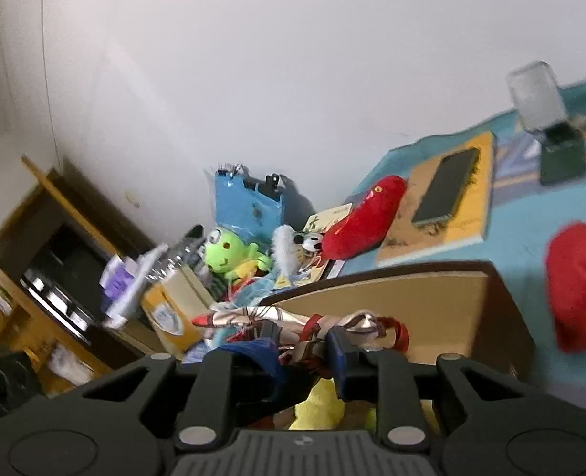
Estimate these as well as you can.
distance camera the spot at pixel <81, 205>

About 228.4 cm.

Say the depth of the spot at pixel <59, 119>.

About 143.2 cm.

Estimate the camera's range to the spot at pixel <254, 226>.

About 102.0 cm.

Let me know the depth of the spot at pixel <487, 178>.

About 45.8 cm.

